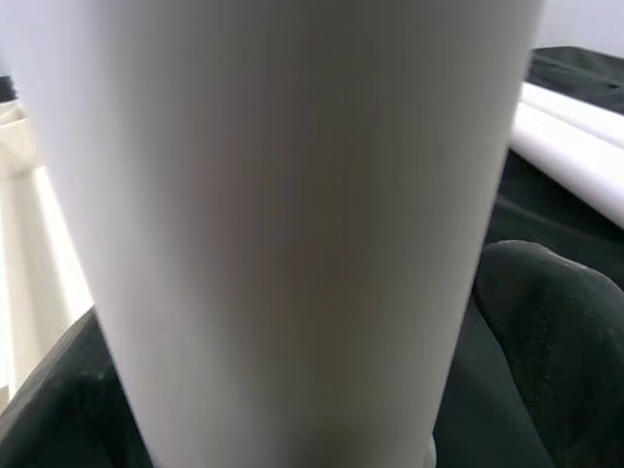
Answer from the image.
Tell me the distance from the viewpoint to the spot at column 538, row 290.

About 7.4 cm

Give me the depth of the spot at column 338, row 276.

About 5.6 cm

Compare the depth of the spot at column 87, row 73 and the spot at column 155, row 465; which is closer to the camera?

The spot at column 87, row 73

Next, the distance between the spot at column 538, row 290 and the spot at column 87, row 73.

About 7.3 cm

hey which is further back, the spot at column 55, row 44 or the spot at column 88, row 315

The spot at column 88, row 315

